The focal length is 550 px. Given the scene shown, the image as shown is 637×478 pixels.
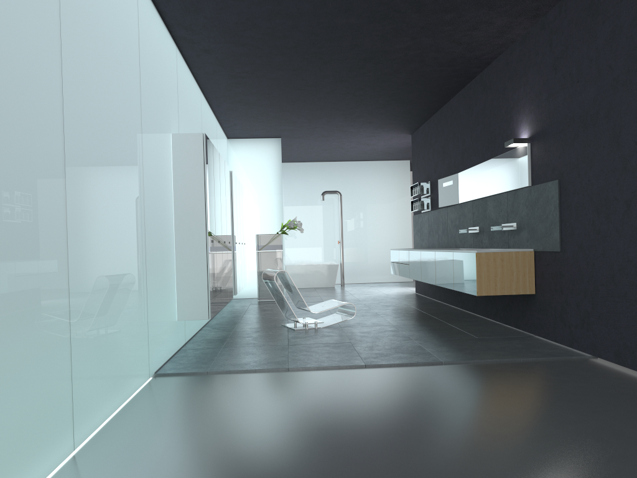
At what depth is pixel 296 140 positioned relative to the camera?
1346 cm

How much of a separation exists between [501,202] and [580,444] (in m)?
4.98

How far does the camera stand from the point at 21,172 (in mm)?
2780

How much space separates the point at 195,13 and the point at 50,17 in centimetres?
315

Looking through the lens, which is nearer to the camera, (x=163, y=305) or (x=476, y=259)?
(x=163, y=305)

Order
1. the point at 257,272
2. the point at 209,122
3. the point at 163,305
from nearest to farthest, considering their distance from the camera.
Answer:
the point at 163,305
the point at 209,122
the point at 257,272

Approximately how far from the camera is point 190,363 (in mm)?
5781

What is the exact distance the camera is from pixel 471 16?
635 centimetres

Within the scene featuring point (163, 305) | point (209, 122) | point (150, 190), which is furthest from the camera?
point (209, 122)

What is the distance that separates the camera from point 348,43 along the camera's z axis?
711cm

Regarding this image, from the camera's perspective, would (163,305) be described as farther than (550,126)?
No

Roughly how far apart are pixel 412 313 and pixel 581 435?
19.5 ft

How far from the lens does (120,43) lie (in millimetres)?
4557

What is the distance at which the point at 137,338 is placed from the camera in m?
4.82

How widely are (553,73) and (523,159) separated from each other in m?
1.14

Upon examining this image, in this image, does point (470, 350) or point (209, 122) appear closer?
point (470, 350)

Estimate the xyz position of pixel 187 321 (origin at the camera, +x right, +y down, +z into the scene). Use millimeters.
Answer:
(-1713, 921, 7215)

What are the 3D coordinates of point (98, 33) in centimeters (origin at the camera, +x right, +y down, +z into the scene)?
(-160, -159, 402)

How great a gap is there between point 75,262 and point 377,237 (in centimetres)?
1401

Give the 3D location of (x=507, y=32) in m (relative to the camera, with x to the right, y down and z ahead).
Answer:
(2.35, -2.72, 6.86)

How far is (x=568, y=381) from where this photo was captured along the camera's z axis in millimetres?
4712

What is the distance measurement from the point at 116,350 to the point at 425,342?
376 cm

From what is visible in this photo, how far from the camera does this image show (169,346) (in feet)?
20.0
